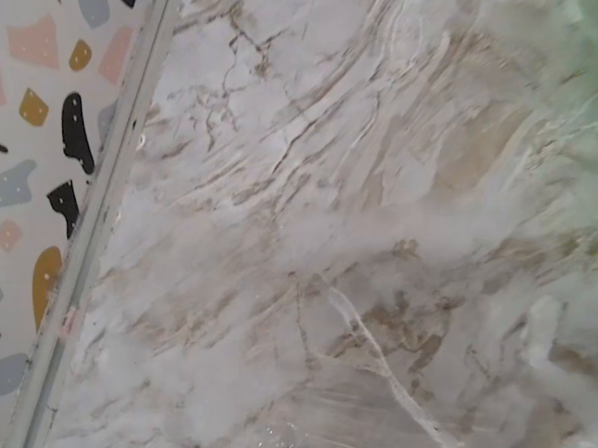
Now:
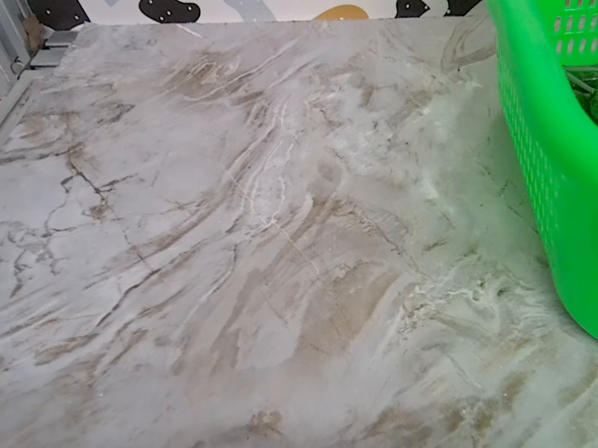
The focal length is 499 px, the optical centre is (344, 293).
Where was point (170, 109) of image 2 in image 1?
out of view
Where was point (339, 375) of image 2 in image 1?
[468, 209]
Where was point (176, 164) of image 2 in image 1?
[321, 13]
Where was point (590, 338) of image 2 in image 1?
out of view
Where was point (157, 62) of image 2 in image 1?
out of view
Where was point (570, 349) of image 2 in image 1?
out of view
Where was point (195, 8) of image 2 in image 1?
out of view
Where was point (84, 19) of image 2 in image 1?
out of view
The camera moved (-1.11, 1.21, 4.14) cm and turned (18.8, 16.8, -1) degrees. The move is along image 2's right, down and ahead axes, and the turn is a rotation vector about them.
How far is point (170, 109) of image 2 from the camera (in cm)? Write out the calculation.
Same point in image 1: out of view, so can't triangulate
Depth: about 33.5 cm
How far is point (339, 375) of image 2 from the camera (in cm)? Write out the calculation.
Same point in image 1: (468, 209)
Lens distortion: small
Without the rotation = (468, 209) rotated by (-18.8, -16.8, 1) degrees = (318, 376)
Disparity in x = 318 - 339 = -21 px
Pixels from centre = 318 - 344 = -26 px
Depth = (focal length * move right - pixels from centre * move ahead) / disparity = (499 * (-1.11) - (-26) * 4.14) / (-21) = (-553.89 - (-107.64)) / (-21) = -446.25 / (-21) = 21.2 cm
